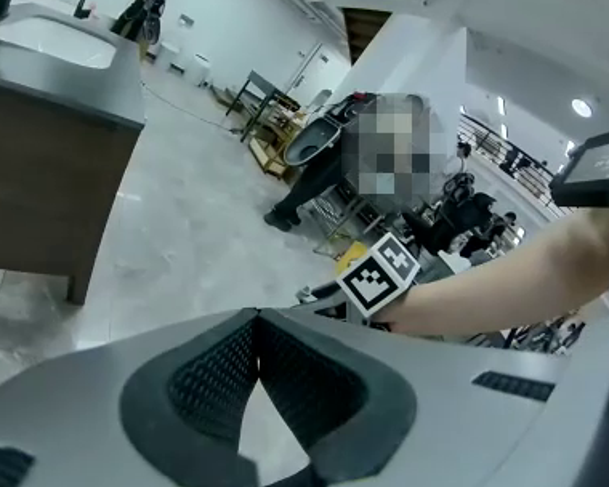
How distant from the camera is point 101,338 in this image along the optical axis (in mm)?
644

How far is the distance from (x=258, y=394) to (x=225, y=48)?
530.7cm

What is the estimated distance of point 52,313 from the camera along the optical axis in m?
0.543

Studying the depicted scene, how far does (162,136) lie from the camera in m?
1.683

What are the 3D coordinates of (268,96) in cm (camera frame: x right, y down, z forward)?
(-39.8, -182.0, 264.1)

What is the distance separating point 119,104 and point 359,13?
455.6cm

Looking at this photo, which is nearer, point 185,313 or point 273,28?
point 185,313

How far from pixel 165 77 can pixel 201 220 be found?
10.641 ft

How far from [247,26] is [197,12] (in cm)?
102.8

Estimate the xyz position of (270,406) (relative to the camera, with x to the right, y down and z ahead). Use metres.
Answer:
(-0.119, 0.703, 0.980)

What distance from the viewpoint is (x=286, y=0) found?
334.5 cm

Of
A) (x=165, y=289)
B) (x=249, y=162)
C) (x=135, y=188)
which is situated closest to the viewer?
(x=165, y=289)

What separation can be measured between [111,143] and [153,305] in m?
0.745

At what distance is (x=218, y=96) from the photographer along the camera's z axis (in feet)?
12.348

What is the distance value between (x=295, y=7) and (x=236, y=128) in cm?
324.8

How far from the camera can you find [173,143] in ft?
5.747

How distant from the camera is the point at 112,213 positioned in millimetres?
942

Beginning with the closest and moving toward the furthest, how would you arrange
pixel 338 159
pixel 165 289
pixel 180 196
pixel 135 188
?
pixel 165 289 < pixel 135 188 < pixel 180 196 < pixel 338 159

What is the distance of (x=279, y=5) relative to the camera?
3374 millimetres

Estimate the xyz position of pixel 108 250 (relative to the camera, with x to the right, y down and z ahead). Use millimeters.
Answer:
(-818, 66, 831)

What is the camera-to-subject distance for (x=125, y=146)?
0.342 meters

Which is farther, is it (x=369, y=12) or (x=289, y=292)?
(x=369, y=12)
